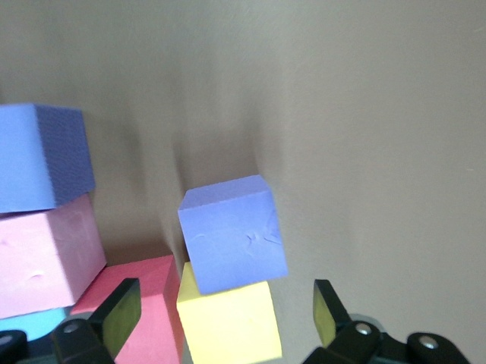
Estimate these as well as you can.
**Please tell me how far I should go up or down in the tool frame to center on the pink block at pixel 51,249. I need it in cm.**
Shift 2.1 centimetres up.

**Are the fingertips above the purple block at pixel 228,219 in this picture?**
No.

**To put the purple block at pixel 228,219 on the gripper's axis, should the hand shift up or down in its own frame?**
It's up.

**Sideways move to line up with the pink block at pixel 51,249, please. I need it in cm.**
I'd say 10.8 centimetres to the left.

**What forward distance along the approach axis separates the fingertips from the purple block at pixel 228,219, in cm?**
About 1.1 centimetres, forward only.

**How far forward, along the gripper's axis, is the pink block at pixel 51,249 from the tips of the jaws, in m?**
Something like 0.015 metres.

